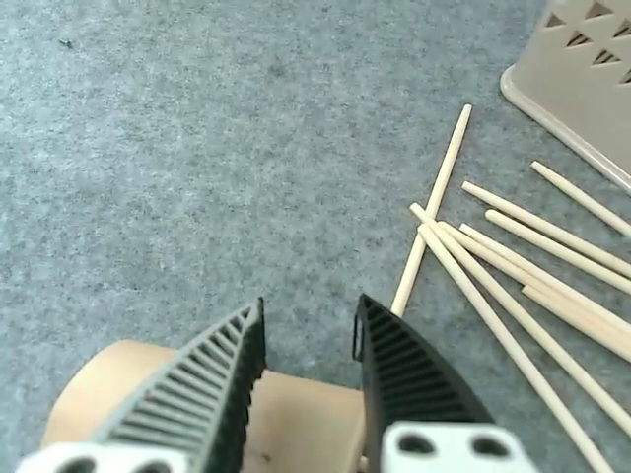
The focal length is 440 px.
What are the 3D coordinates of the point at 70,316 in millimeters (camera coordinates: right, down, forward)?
(-106, 34, 195)

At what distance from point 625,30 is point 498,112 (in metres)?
0.072

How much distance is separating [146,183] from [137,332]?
0.252 ft

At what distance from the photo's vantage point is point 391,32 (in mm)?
287

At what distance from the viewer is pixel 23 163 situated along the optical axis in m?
0.229

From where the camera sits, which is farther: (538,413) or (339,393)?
(538,413)

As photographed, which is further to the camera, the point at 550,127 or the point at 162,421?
the point at 550,127

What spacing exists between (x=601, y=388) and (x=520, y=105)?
0.157m

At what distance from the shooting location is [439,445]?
73 mm

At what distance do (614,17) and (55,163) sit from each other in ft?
0.905

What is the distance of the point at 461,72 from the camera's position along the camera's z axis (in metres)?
0.272

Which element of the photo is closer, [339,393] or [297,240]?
[339,393]

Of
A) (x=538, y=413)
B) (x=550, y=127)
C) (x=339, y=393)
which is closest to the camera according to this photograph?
(x=339, y=393)

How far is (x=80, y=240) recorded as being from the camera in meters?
0.211

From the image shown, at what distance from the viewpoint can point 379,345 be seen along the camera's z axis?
0.365 ft

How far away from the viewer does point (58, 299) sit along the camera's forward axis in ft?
0.649

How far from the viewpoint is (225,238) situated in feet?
0.702

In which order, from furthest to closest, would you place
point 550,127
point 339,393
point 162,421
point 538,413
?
point 550,127 → point 538,413 → point 339,393 → point 162,421

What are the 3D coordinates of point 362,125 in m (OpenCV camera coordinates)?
(0.027, -0.063, 0.250)

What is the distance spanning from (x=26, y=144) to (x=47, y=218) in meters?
0.049

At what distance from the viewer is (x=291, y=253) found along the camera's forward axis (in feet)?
0.695

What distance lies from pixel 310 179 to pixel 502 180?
102 millimetres

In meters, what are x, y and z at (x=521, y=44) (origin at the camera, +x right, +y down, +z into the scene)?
(0.132, -0.123, 0.286)
